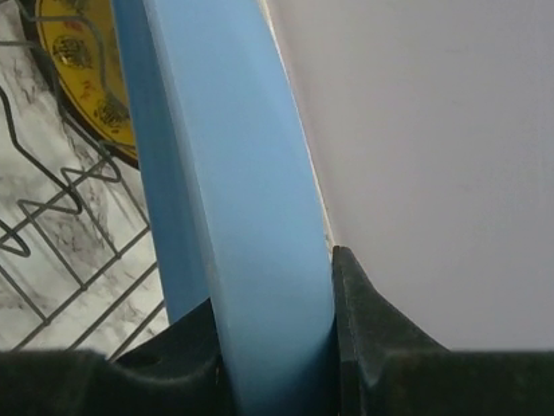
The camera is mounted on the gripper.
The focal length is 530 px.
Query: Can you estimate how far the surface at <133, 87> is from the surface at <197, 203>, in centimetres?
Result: 15.9
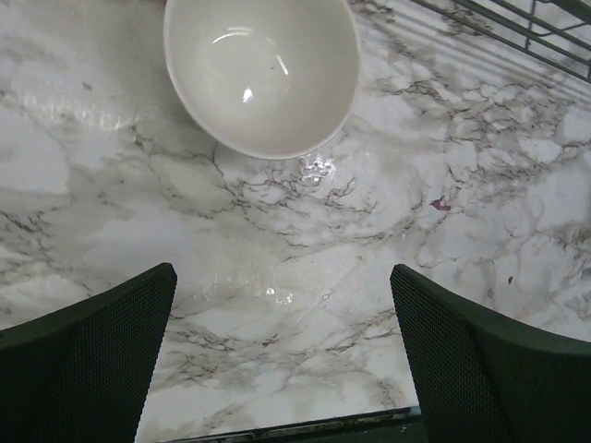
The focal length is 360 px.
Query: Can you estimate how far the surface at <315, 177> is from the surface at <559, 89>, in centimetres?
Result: 32.0
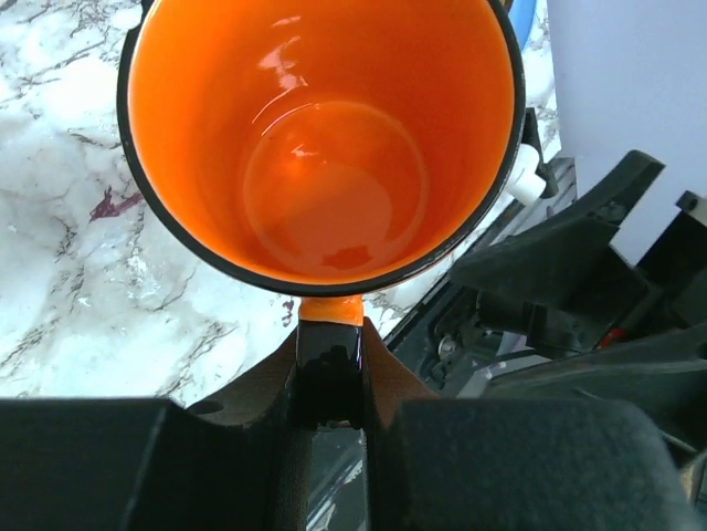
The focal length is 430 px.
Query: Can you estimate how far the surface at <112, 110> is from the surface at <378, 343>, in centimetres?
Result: 19.1
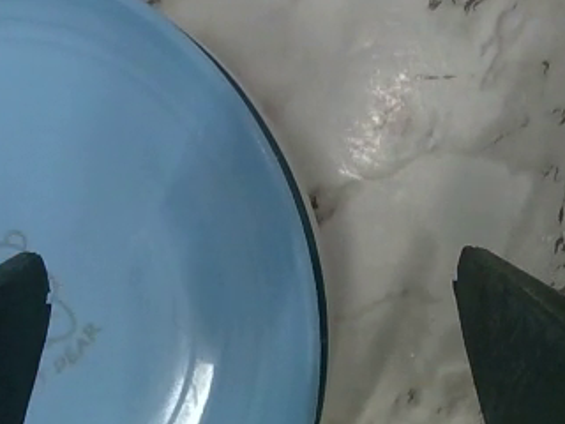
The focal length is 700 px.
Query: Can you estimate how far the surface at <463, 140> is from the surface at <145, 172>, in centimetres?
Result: 8.7
